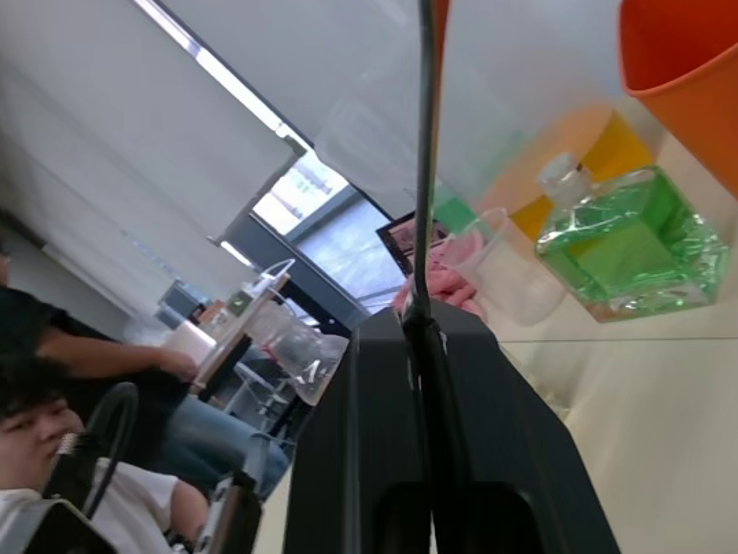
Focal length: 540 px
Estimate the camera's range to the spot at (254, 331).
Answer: 444 millimetres, roughly.
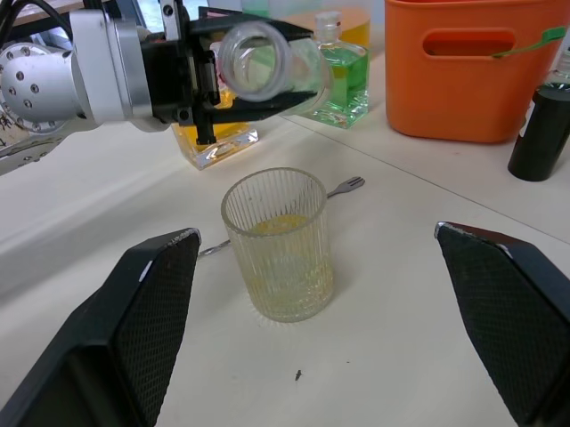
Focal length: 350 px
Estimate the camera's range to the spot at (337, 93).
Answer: 439 millimetres, roughly.
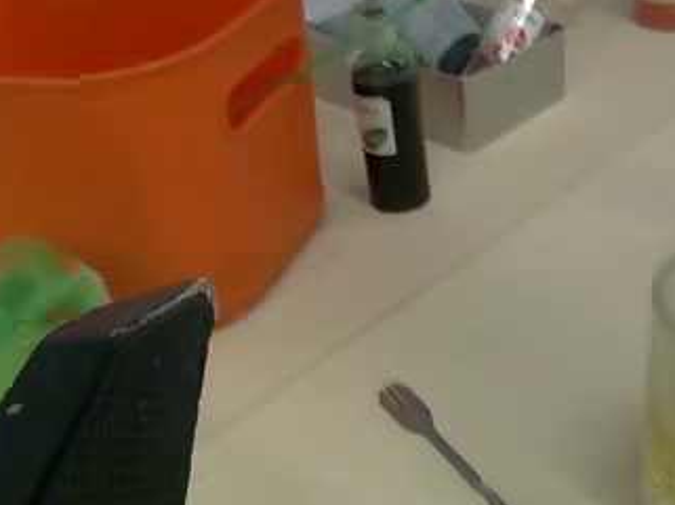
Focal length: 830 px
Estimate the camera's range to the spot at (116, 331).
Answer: 79 millimetres, roughly.
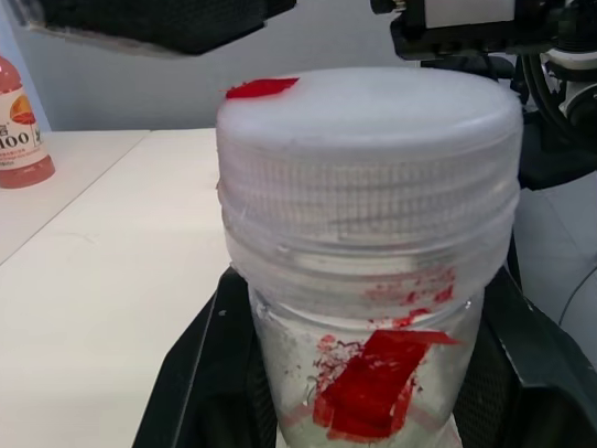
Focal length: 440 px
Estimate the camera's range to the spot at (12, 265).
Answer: 376 millimetres, roughly.
